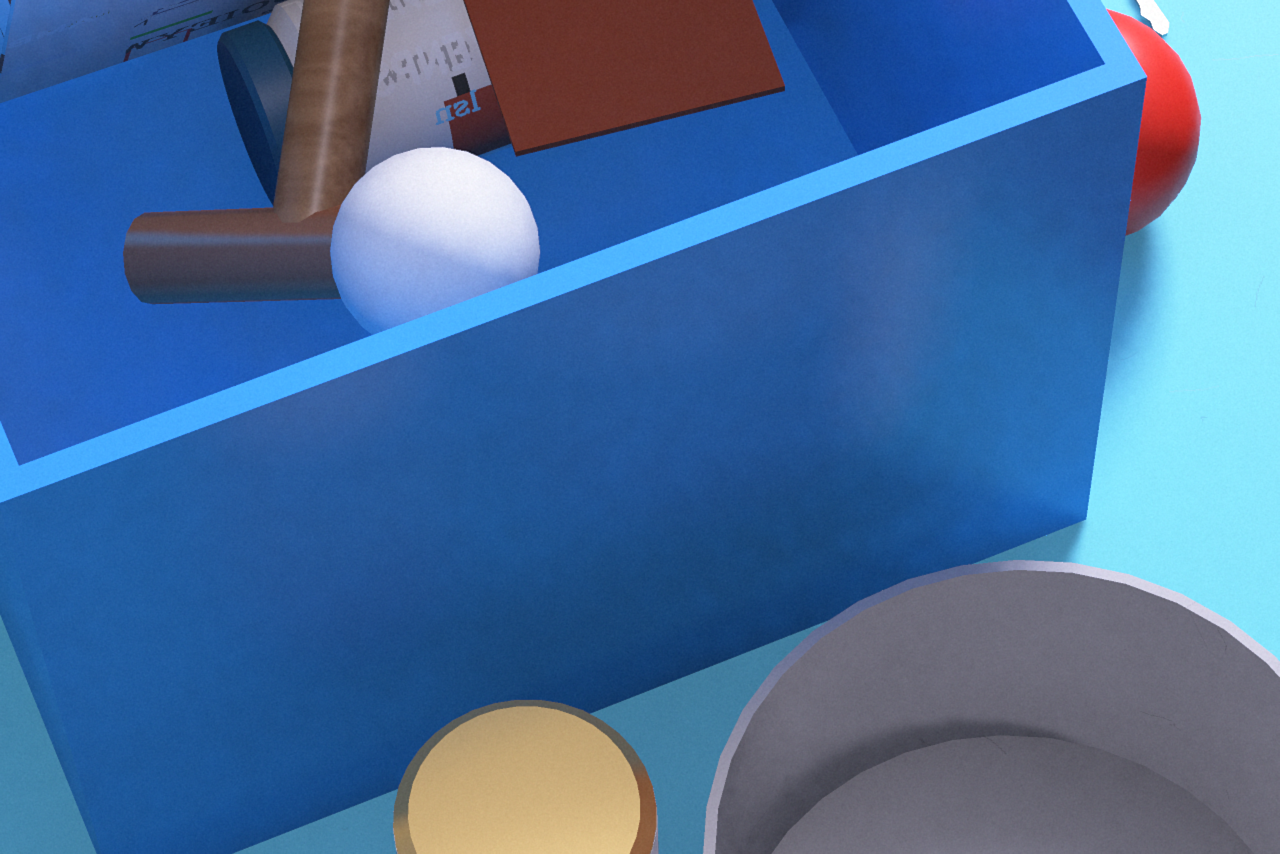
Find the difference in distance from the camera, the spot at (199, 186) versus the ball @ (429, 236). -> ~17.3 centimetres
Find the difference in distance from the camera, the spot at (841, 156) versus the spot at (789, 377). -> ~20.4 centimetres
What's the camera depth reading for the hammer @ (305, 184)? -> ~123.2 centimetres
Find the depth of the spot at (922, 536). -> ~122.3 centimetres
